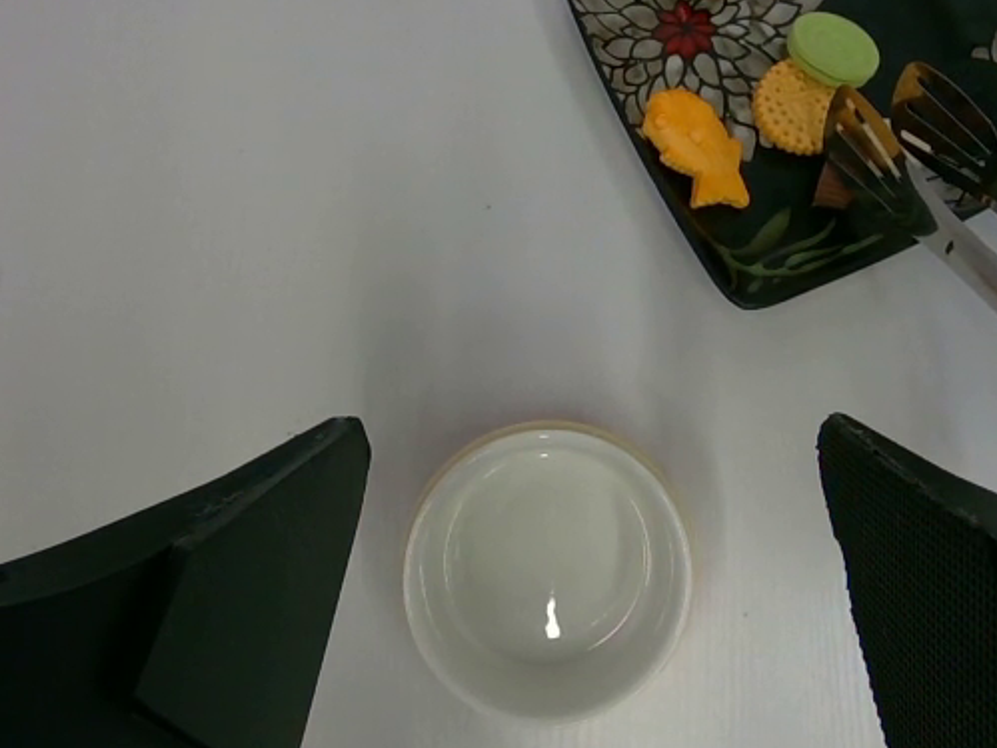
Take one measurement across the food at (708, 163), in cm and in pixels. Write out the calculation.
Actual span ≈ 6.1 cm
Edges: (660, 92), (737, 206)
Span in the image = √((737 - 660)² + (206 - 92)²) = 138 px
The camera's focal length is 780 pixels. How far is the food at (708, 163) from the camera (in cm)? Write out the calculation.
Distance = focal length × actual span / span in the image = 780 × 6.1 / 138 = 34.5 cm
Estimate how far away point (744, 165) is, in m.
0.366
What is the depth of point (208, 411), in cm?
34.8
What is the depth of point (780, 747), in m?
0.338
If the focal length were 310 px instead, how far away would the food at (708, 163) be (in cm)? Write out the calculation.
Distance = focal length × actual span / span in the image = 310 × 6.1 / 138 = 13.7 cm
